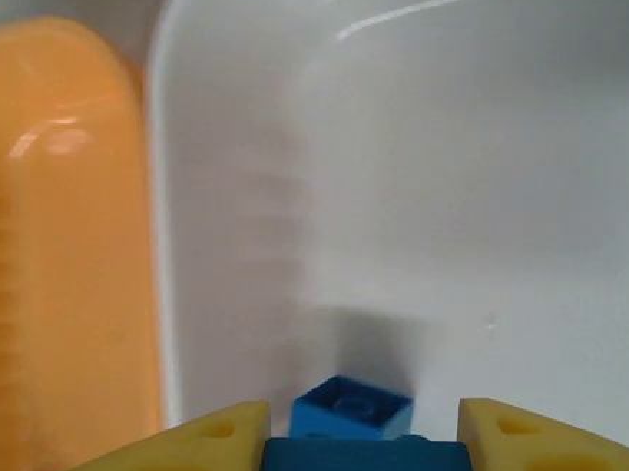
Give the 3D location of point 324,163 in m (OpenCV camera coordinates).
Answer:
(0.004, -0.026, 0.201)

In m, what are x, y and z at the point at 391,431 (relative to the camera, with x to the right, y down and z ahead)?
(0.025, 0.062, 0.178)

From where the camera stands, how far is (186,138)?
167mm

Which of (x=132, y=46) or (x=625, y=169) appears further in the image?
(x=132, y=46)

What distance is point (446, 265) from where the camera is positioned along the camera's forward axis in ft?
0.62

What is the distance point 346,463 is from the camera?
0.07m

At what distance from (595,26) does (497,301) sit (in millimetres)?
89

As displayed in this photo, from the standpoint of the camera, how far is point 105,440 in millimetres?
272

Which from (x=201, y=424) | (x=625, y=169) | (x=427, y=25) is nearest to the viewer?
(x=201, y=424)

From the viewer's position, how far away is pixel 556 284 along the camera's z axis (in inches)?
6.75

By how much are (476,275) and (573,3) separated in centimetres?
8.9

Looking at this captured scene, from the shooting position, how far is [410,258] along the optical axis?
0.19m

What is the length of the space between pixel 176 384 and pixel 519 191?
0.390 ft

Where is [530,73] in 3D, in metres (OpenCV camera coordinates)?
(0.067, -0.050, 0.168)

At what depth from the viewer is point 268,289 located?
0.653 ft

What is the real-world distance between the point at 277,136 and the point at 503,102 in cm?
7.6

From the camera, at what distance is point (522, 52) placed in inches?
6.61

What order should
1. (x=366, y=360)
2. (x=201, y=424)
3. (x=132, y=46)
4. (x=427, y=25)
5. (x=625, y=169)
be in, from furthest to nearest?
(x=132, y=46) > (x=366, y=360) > (x=427, y=25) > (x=625, y=169) > (x=201, y=424)

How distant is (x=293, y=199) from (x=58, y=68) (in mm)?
103

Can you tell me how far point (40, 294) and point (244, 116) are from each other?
0.17m

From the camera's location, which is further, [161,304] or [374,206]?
[374,206]

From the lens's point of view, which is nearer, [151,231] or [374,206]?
[151,231]

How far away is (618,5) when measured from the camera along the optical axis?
0.507 feet
